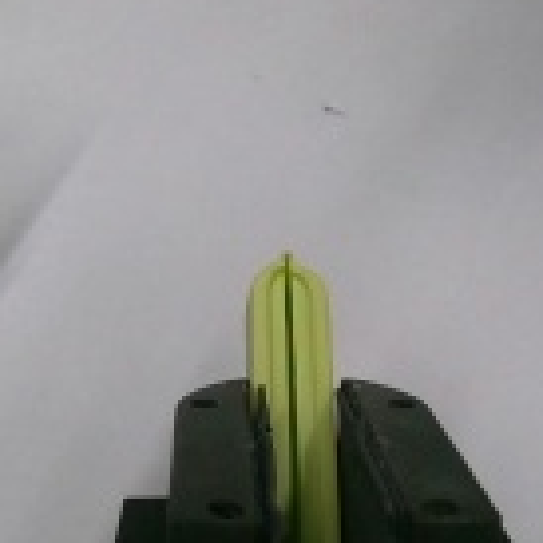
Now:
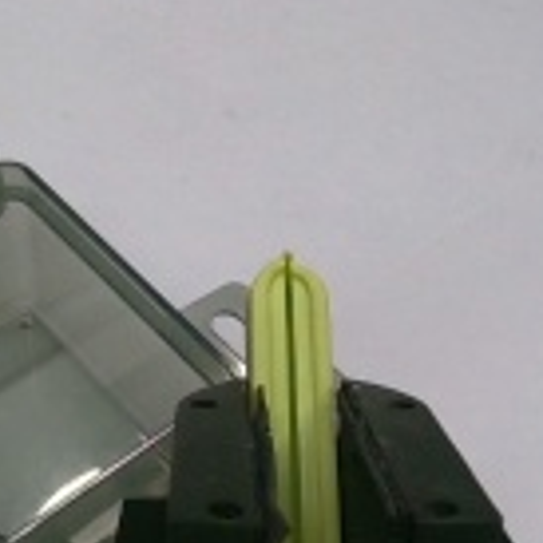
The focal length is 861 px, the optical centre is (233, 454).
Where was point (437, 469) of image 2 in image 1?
on the gripper
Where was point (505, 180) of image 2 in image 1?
out of view
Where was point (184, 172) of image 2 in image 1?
out of view
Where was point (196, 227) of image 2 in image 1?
out of view
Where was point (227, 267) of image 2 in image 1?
out of view
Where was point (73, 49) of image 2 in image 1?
out of view
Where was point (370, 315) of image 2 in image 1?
out of view
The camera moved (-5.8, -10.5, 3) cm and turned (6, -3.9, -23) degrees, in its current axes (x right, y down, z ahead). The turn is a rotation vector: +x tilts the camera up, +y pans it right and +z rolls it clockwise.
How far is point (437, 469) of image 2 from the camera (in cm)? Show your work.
Same point in image 1: it moves with the camera, so can't triangulate
Depth by eye ≈ 8.5 cm
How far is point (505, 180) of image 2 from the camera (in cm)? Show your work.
Same point in image 1: out of view, so can't triangulate
Depth by eye ≈ 23.7 cm
